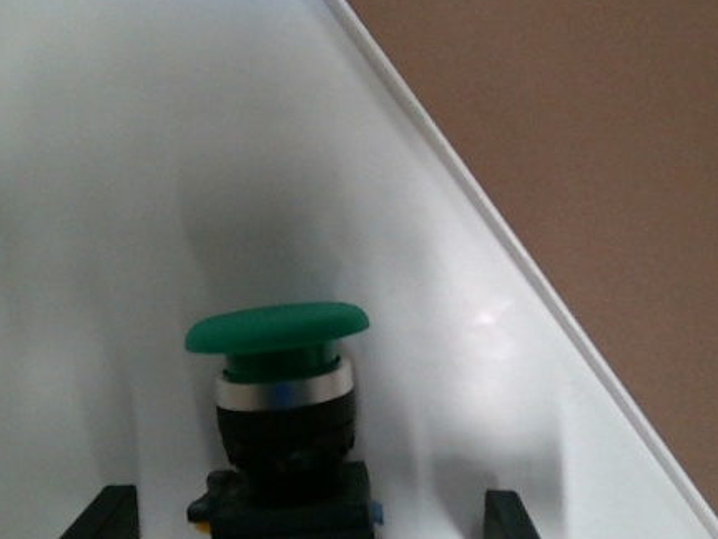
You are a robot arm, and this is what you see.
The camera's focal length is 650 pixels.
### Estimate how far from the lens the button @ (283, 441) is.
around 0.130 meters

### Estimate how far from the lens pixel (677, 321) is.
around 0.207 meters

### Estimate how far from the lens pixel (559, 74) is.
around 0.214 meters

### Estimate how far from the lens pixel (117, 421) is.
around 0.161 meters

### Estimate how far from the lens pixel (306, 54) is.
around 0.161 meters

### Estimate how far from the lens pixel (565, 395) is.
around 0.171 meters

